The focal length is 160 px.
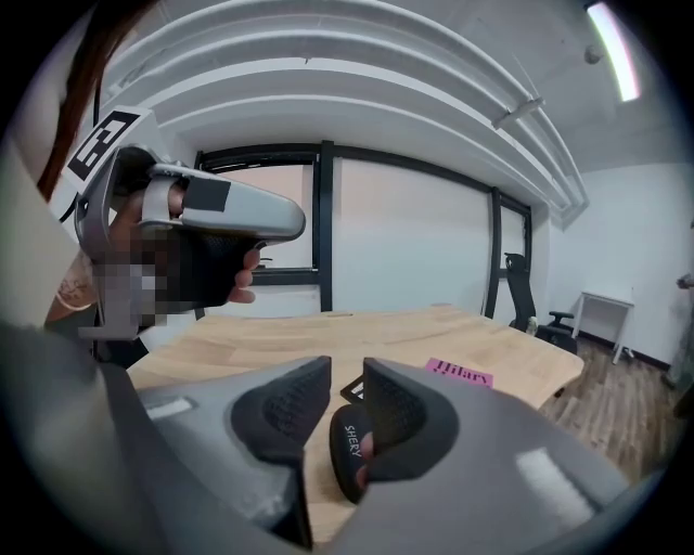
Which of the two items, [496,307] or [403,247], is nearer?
[403,247]

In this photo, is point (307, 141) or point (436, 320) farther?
point (307, 141)

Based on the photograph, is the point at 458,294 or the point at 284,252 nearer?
the point at 284,252

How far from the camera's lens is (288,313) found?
107.9 cm

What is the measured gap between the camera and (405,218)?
3.822 ft

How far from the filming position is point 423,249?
1.23 meters

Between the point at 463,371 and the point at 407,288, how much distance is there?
0.98 meters

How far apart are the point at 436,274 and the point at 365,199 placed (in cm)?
84.4

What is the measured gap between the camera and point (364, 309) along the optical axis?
3.969 ft

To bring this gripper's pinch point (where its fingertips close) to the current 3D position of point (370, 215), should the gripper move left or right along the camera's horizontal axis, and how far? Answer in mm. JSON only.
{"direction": "right", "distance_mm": 163}

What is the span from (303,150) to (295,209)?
113.5cm

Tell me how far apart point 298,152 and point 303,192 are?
26.9 centimetres

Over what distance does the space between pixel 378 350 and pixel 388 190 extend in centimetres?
109.3

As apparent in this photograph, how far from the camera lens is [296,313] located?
1.09 metres

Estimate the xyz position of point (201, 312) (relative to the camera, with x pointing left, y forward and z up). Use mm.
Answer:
(1020, 895, -255)

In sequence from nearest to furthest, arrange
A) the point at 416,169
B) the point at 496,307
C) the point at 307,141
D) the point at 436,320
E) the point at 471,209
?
the point at 436,320, the point at 307,141, the point at 416,169, the point at 471,209, the point at 496,307

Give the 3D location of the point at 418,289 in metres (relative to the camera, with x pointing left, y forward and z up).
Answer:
(-0.572, 1.278, -0.114)

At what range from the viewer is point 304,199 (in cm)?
101.0

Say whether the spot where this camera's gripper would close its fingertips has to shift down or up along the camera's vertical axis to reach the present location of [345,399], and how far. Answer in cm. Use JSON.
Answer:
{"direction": "down", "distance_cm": 20.1}

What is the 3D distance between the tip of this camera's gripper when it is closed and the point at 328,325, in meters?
0.57

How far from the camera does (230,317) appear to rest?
2.236 ft

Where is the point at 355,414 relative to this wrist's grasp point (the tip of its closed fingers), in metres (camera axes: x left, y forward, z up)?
(-0.017, 0.095, -0.155)

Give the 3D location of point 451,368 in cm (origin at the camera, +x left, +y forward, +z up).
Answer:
(-24.5, 32.1, -21.9)

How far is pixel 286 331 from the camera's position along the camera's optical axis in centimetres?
59.0

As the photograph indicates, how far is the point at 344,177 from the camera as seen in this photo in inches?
40.76

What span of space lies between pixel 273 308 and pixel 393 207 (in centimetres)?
111.6

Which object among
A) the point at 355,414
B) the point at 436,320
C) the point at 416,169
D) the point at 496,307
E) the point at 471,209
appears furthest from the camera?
the point at 496,307
